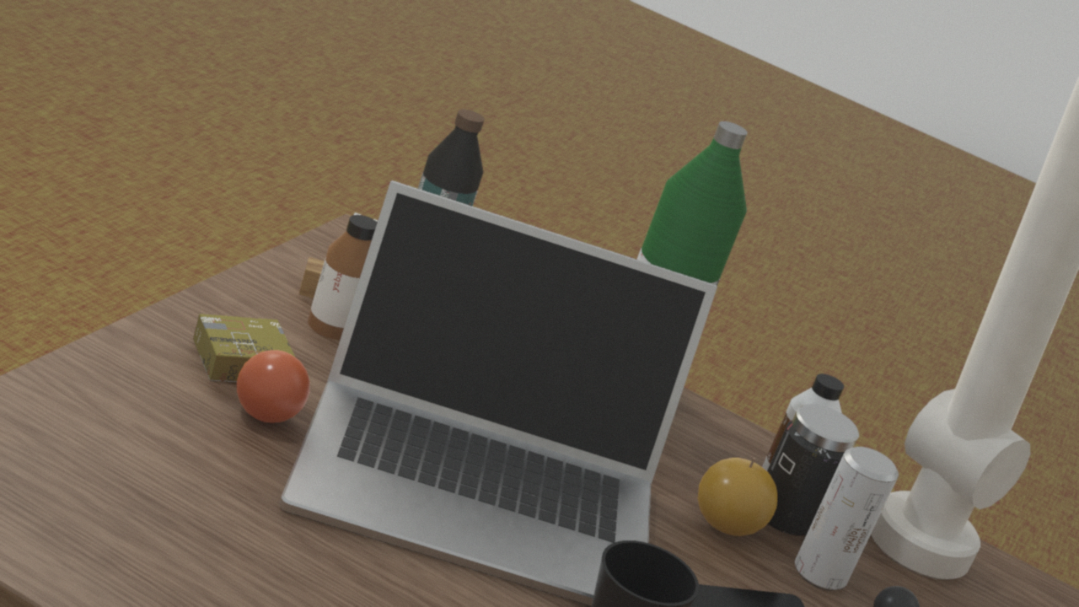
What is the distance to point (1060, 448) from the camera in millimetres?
4198

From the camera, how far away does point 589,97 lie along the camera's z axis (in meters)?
5.383

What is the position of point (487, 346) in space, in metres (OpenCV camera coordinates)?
(-0.050, 0.041, 1.687)

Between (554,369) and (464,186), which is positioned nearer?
(554,369)

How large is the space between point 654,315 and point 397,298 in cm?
24.7

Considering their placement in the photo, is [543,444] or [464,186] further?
[464,186]

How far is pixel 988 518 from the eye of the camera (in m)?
3.775

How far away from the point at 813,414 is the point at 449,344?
14.15 inches

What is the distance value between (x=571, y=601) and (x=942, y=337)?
3.237 meters

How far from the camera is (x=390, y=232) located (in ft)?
5.489

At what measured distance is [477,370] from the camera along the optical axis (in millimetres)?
1689

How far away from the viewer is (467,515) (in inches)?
61.28

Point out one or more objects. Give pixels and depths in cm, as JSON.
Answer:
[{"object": "can", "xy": [845, 518], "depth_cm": 161.6}, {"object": "jar", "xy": [807, 464], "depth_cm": 168.4}]

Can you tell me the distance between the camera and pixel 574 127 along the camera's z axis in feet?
16.751

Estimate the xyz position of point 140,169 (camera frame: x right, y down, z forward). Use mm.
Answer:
(-905, -303, 3983)

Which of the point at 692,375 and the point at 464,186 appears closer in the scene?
the point at 464,186

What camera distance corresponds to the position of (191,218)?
3.850 meters

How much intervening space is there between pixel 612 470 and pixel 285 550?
380 mm
